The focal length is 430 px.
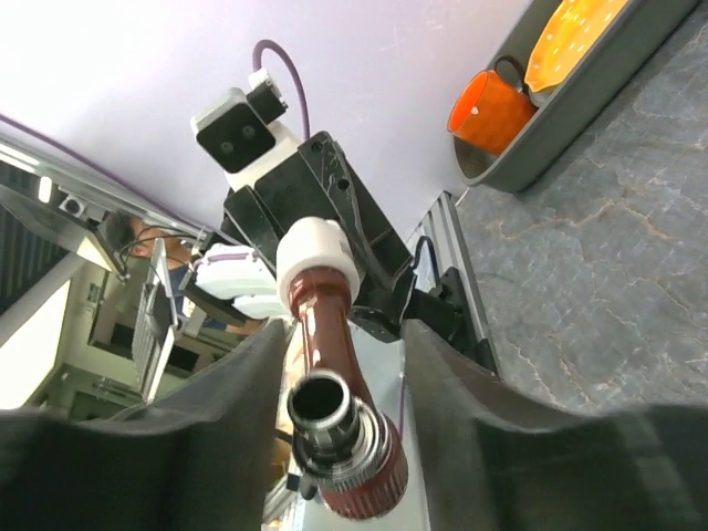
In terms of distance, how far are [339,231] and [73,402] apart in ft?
18.706

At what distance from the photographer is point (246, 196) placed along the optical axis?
0.897ft

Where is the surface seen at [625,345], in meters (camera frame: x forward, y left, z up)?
(0.305, -0.195, -0.056)

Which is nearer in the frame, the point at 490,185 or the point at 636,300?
the point at 636,300

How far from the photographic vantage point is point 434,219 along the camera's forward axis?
2.452ft

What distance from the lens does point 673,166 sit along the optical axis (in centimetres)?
33.4

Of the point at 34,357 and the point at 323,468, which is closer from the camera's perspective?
the point at 323,468

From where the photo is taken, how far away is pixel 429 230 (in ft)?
2.435

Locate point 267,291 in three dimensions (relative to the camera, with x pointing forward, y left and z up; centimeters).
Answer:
(49.3, 9.7, -2.8)

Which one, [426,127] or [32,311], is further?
[32,311]

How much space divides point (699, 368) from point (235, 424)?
0.288 metres

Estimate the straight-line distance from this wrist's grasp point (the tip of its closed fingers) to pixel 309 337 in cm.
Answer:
2.1

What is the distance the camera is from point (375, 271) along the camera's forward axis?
230 millimetres

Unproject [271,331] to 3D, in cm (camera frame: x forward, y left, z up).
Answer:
(12.9, 2.4, -1.9)

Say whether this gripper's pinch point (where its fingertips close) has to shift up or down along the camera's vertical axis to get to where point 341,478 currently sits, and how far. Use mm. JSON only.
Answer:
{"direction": "down", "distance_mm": 32}

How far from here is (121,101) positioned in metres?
0.696

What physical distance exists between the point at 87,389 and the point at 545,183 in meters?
5.559

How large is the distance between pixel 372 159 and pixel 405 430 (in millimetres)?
441

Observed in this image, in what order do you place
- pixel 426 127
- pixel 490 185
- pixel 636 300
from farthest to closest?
pixel 426 127 → pixel 490 185 → pixel 636 300

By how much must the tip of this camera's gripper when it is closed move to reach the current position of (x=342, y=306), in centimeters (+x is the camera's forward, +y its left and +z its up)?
(2.9, 0.2, 0.4)

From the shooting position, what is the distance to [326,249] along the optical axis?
7.49 inches

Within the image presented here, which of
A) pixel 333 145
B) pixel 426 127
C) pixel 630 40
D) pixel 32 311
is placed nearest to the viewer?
pixel 333 145

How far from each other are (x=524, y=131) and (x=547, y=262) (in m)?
0.138

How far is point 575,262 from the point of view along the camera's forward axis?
38.7 centimetres

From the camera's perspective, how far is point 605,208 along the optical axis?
0.381m

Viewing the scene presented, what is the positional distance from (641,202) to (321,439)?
35.8 centimetres

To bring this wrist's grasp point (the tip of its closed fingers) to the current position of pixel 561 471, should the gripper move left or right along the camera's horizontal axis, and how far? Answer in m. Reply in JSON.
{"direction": "right", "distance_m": 0.025}
